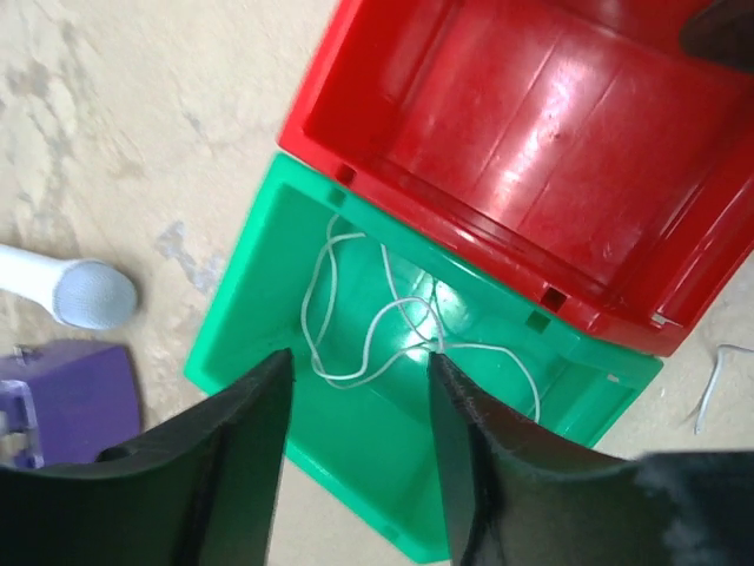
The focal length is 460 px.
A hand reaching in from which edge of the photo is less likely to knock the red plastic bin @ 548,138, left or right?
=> left
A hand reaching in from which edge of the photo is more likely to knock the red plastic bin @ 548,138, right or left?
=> right
